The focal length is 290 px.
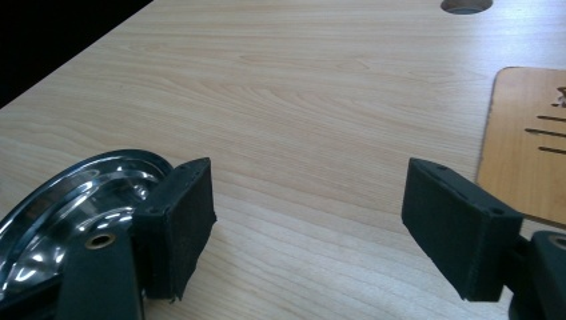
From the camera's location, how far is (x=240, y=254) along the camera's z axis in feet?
0.620

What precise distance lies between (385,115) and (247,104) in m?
0.131

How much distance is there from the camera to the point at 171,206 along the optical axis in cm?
6.7

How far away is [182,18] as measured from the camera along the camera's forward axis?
0.487m

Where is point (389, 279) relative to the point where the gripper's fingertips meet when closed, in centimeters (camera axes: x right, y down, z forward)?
(5.0, 6.0, 4.8)

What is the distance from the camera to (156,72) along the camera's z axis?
380 mm

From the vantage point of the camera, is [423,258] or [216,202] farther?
[216,202]

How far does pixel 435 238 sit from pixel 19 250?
9.80 inches

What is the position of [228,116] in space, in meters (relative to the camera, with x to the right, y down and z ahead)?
(-0.052, -0.042, 0.284)

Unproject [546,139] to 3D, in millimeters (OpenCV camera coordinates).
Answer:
(173, -13, 189)

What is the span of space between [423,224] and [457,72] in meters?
0.219

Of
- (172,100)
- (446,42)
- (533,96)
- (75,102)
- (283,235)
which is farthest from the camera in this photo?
(75,102)

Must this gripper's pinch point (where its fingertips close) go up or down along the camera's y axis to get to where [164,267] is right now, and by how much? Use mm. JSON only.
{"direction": "down", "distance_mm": 18}

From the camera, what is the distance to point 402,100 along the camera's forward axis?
0.803 feet

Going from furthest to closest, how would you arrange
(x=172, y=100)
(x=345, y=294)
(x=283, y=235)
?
(x=172, y=100) → (x=283, y=235) → (x=345, y=294)

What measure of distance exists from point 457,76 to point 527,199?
125mm

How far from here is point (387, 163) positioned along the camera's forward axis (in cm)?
20.8

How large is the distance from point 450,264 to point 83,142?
1.170 feet

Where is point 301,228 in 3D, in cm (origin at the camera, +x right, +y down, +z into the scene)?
(1.2, 4.5, 19.1)

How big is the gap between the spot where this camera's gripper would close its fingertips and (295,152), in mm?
122

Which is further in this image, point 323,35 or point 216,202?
point 323,35

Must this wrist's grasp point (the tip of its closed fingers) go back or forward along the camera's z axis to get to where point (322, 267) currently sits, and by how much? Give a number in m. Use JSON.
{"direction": "forward", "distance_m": 0.060}

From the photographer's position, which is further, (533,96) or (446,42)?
(446,42)

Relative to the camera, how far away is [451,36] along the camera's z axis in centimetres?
28.7

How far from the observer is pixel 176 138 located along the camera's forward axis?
0.281m

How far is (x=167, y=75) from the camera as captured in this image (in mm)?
367
